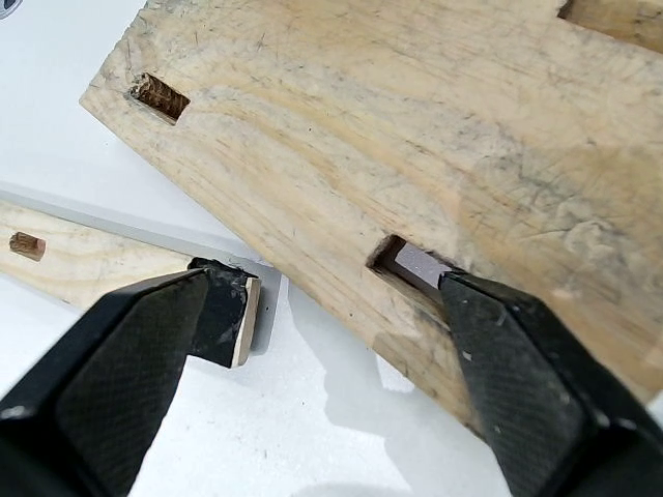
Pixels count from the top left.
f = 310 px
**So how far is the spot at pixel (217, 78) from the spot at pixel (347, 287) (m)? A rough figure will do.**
About 0.10 m apart.

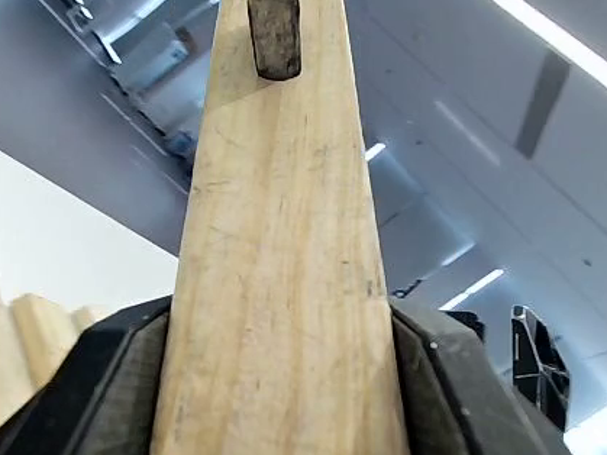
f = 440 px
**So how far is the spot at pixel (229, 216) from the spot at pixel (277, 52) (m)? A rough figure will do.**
About 0.05 m apart.

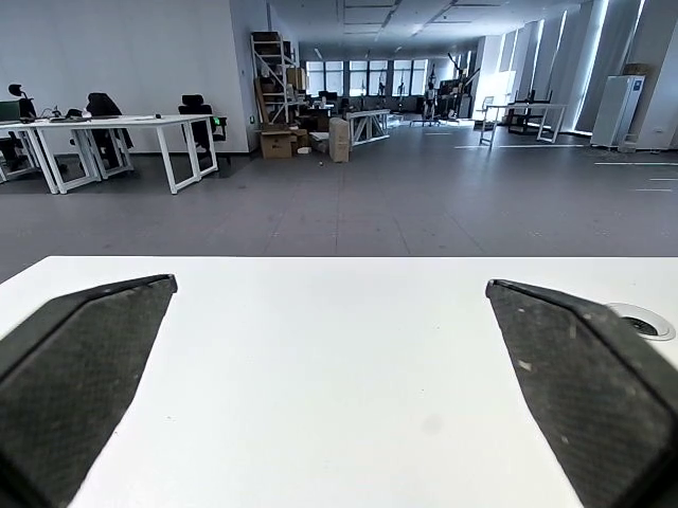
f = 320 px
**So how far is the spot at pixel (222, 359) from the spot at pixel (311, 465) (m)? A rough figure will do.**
About 0.13 m apart.

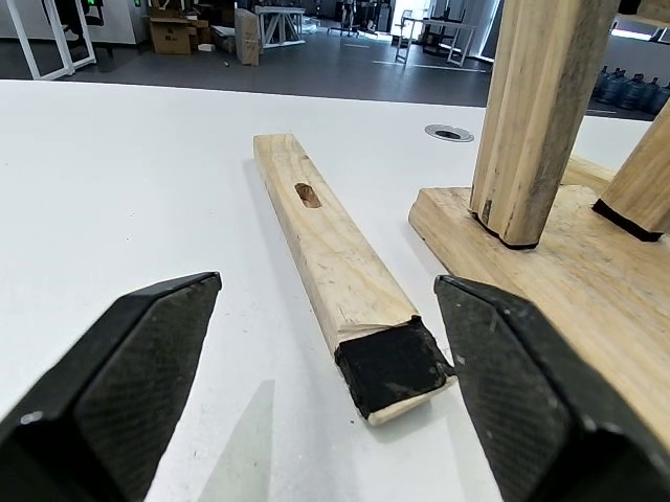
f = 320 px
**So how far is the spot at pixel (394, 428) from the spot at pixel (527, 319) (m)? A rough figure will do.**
About 0.07 m apart.

